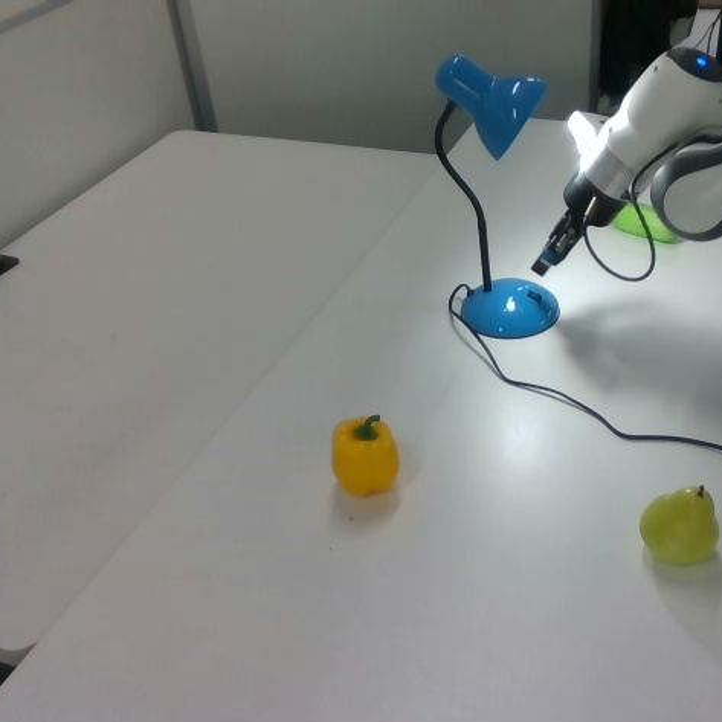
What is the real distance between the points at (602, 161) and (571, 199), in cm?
7.3
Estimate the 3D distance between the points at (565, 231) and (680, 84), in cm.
24.0
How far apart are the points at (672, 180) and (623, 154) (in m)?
0.107
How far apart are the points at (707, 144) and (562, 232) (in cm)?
23.2
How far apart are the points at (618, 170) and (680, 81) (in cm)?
12.6
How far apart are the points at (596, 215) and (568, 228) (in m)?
0.040
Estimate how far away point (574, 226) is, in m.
1.168
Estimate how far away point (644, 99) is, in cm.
103.7
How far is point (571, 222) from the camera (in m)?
1.165
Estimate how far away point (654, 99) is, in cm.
102.9
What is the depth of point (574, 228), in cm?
117.1
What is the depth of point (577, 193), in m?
1.145
